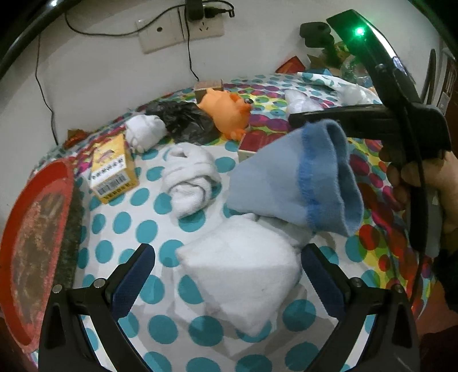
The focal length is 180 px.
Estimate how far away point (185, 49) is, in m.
0.265
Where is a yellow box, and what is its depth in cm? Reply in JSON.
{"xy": [113, 176], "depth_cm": 15.6}
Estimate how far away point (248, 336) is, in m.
0.091
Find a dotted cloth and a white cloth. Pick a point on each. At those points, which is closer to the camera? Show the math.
Dotted cloth: at (167, 324), depth: about 9.8 cm
White cloth: at (189, 173), depth: about 14.0 cm
Depths: 9.8 < 14.0
Closer to the camera: dotted cloth
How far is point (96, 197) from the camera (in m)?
0.179
